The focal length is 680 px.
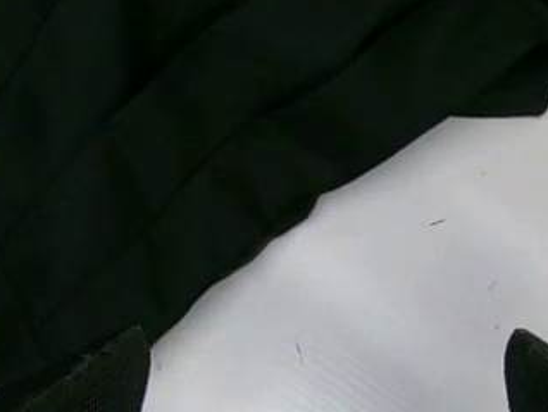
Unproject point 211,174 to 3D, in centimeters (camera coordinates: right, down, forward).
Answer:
(-2.9, -1.4, 32.4)

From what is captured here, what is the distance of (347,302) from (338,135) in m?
0.09

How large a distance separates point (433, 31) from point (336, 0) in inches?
1.85

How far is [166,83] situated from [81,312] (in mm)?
118

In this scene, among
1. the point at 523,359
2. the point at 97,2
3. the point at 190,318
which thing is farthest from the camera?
the point at 190,318

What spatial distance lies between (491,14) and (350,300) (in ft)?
0.51

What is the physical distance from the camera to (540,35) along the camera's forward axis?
1.037 feet

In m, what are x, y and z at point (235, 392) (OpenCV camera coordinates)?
(-0.020, 0.098, 0.352)

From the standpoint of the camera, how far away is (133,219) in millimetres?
331

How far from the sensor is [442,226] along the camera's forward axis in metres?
0.34

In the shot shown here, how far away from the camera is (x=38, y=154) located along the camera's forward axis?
12.64 inches

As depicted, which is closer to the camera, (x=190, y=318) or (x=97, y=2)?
(x=97, y=2)

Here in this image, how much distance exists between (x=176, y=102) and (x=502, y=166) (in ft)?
0.54

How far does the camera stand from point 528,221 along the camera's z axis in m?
0.34

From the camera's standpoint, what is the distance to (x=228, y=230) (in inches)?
13.01

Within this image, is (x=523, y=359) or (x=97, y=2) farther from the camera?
(x=97, y=2)

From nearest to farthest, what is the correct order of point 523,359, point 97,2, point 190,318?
point 523,359, point 97,2, point 190,318

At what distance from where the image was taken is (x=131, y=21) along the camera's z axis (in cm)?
31.2

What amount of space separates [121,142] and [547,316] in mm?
236

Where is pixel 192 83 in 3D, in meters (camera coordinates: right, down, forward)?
(-0.036, -0.055, 0.317)

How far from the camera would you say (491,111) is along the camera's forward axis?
0.33m

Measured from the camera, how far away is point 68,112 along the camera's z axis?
317 mm
